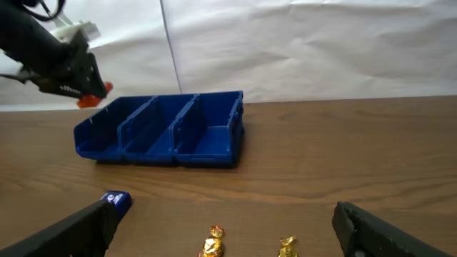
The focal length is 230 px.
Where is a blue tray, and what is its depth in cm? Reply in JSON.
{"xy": [175, 128], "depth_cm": 38.9}
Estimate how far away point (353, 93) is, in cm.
54.6
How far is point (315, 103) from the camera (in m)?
0.564
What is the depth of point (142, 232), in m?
0.303
